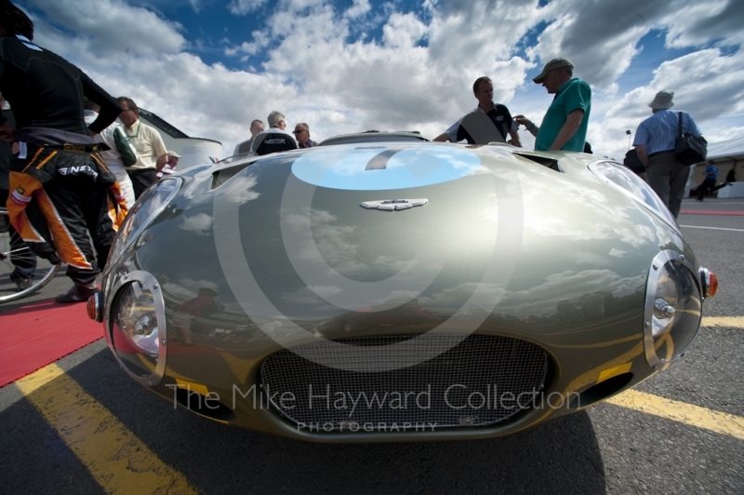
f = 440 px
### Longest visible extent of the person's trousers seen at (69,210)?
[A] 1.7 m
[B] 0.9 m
[B] 0.9 m

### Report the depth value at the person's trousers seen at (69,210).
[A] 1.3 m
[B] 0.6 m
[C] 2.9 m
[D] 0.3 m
[C] 2.9 m

